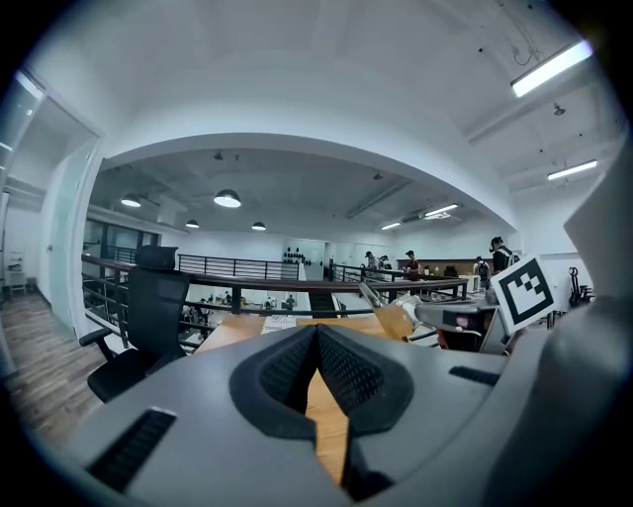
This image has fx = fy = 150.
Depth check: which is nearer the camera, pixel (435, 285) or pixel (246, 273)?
pixel (435, 285)

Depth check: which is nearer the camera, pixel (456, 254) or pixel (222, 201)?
pixel (222, 201)

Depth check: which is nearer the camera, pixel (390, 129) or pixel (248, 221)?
pixel (390, 129)

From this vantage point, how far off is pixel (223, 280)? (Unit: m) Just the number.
0.98

